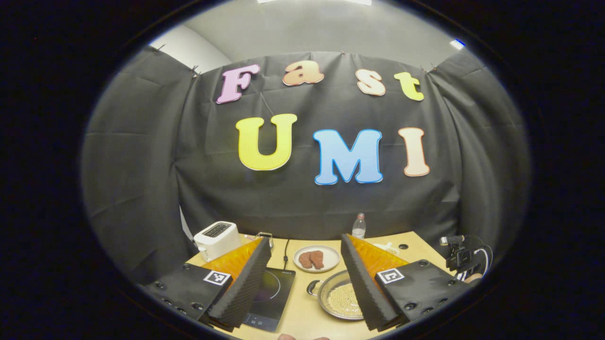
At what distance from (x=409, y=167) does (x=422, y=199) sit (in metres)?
0.257

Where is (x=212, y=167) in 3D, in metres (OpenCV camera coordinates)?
(-0.538, -0.030, 0.797)

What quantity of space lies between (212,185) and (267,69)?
3.002 ft

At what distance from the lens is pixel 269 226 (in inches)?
31.72

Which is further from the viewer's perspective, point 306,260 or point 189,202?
point 189,202

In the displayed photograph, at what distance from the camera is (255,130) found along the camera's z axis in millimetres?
752

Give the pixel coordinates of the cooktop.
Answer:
(267,295)

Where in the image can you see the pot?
(338, 297)

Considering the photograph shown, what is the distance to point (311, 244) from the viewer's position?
0.721 m

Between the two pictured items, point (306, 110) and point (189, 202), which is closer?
point (306, 110)

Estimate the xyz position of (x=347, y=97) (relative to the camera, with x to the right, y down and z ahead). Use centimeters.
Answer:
(24.7, -46.4, 71.1)

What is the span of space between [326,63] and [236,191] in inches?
41.20

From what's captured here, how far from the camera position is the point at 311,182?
75.5 centimetres

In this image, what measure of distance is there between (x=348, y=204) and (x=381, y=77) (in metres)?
0.924

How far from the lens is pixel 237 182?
0.792 metres

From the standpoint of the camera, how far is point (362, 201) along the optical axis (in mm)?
737

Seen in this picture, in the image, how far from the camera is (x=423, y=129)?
0.663 metres

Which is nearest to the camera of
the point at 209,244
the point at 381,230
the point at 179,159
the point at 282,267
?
the point at 209,244

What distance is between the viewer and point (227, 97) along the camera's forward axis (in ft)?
2.494
